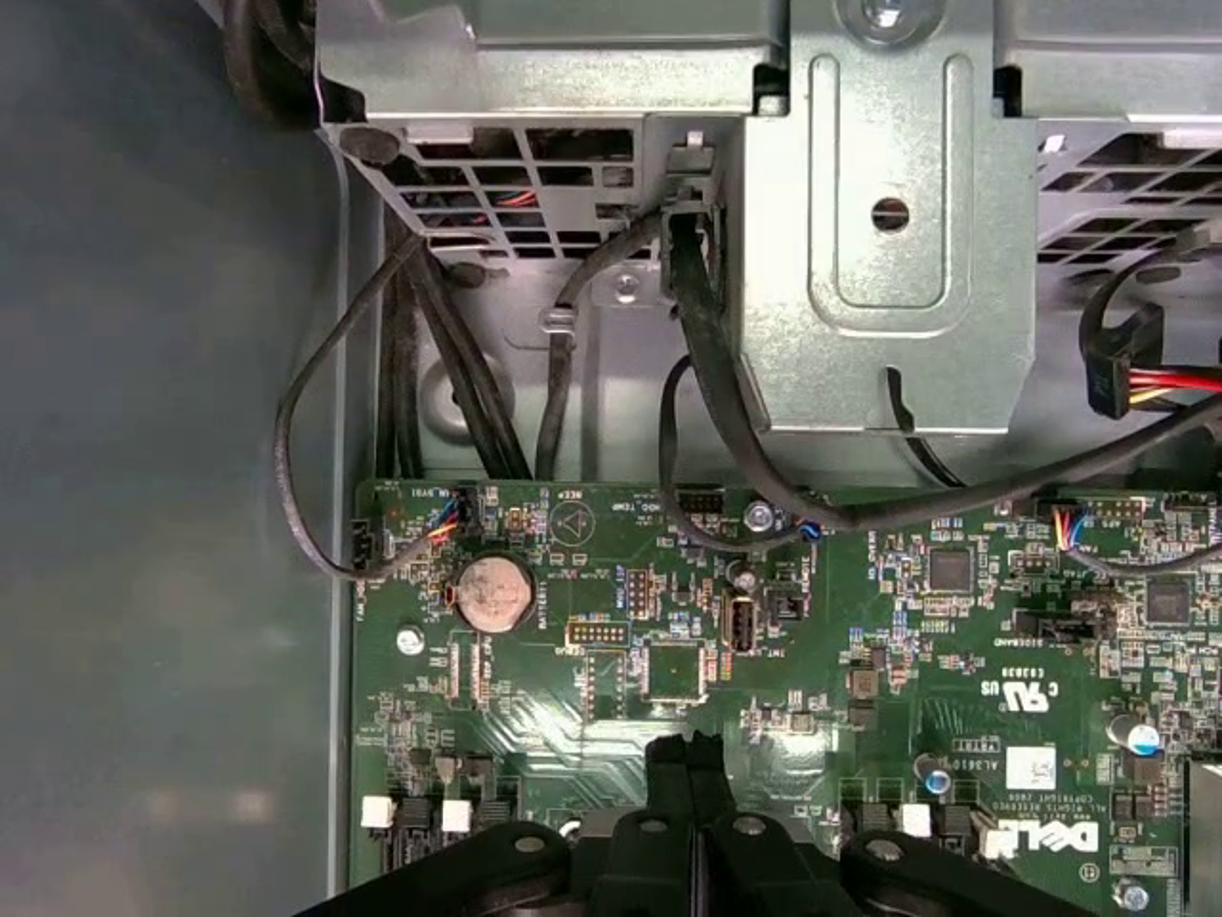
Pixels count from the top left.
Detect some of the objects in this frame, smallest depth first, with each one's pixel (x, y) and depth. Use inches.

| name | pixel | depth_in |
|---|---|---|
| black cable | [713, 360] | 5.2 |
| black cable | [262, 81] | 5.6 |
| black cable | [619, 249] | 7.5 |
| black cable | [1192, 562] | 7.6 |
| green circuit board | [965, 684] | 8.0 |
| silver screw | [760, 514] | 8.0 |
| silver screw | [409, 640] | 8.1 |
| black cable | [919, 447] | 8.1 |
| black cable | [472, 358] | 8.5 |
| black cable | [480, 428] | 8.5 |
| silver screw | [627, 285] | 8.6 |
| black cable | [405, 327] | 8.8 |

